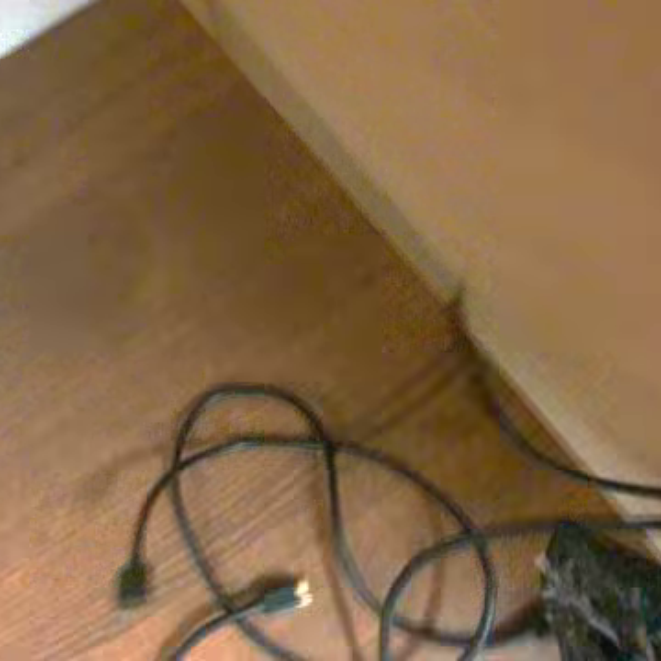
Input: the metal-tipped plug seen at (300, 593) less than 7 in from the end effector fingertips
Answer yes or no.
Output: No.
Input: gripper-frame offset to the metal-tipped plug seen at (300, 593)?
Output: Right by 0.9 in, then down by 8.0 in, then forward by 6.8 in.
